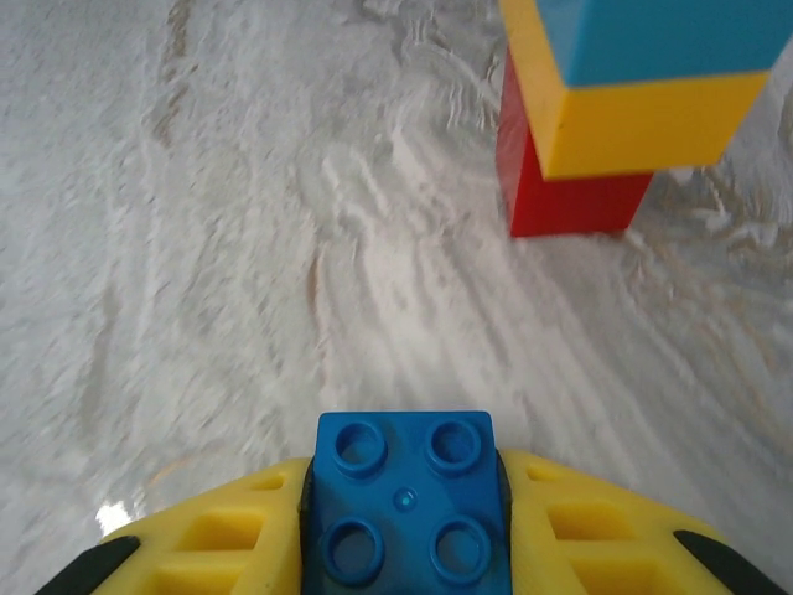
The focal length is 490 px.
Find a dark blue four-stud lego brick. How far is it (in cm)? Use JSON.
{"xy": [405, 511], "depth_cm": 7.6}
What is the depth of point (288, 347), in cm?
12.0
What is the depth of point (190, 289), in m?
0.132
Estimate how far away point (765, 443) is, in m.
0.099
